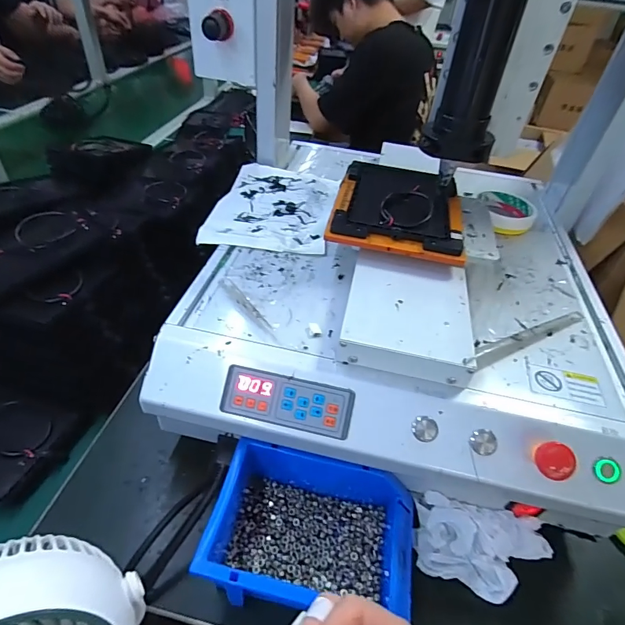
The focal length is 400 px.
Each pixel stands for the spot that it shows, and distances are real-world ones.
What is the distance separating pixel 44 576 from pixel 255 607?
179 mm

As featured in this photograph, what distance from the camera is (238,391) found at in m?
0.35

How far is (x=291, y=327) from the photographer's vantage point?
0.39 m

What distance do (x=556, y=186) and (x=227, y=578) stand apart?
2.359 feet

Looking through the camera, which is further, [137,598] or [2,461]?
[2,461]

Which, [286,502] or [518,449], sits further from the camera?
[286,502]

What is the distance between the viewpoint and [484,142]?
1.459 feet

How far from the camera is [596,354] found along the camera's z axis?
1.321 feet

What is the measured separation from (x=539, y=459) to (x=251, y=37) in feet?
2.01

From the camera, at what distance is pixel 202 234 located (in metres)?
0.50

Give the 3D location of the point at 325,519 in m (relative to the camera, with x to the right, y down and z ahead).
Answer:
(0.013, 0.209, 0.399)

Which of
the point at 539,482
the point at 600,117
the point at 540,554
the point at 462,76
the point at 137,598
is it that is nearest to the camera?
the point at 137,598

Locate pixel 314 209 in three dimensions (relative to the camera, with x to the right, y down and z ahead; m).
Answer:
(0.003, -0.145, 0.558)

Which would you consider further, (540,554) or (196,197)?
(196,197)

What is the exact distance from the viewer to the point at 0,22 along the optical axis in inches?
69.78

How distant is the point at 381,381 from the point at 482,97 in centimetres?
31.9

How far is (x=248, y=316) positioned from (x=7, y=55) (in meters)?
1.50

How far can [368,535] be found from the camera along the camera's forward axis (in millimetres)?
385

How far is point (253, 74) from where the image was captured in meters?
0.58

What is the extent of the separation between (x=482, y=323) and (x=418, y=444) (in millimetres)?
158

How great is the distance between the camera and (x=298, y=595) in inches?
11.73

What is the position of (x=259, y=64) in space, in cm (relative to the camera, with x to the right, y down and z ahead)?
(-7.7, -35.9, 57.3)

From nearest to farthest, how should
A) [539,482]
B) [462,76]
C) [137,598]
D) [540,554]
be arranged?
1. [137,598]
2. [539,482]
3. [540,554]
4. [462,76]
